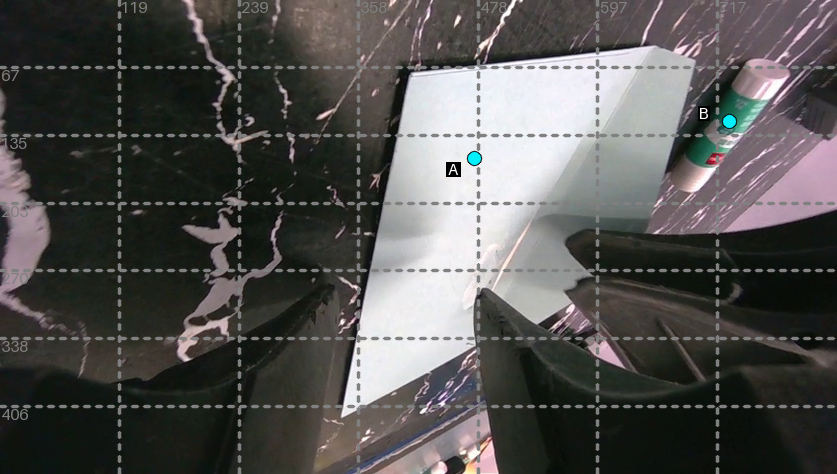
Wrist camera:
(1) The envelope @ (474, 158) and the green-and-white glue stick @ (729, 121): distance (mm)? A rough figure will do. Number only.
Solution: 178
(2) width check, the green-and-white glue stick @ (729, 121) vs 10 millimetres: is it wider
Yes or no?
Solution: Yes
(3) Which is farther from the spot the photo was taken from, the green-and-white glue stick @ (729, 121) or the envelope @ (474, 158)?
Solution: green-and-white glue stick
